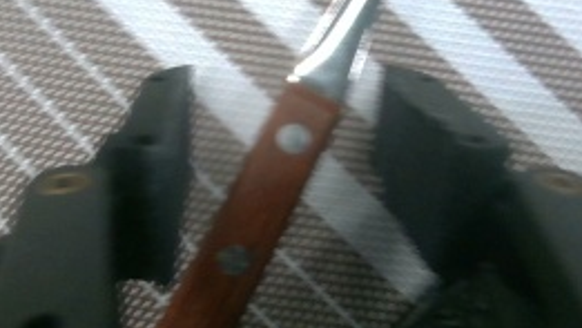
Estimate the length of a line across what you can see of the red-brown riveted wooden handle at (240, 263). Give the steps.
Real size ≈ 1.3 cm
Opposite edges: (202, 244), (262, 274)
Size in pixels = sqrt((262 - 202)^2 + (274 - 244)^2) = 67 px
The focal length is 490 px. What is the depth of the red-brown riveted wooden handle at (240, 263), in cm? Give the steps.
Depth = focal length * real size / size in pixels = 490 * 1.3 / 67 = 9.5 cm
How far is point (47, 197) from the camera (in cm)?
6.8
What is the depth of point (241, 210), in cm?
9.2
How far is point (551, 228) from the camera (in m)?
0.06
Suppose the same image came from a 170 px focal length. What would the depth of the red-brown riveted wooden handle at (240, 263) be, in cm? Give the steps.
Depth = focal length * real size / size in pixels = 170 * 1.3 / 67 = 3.3 cm
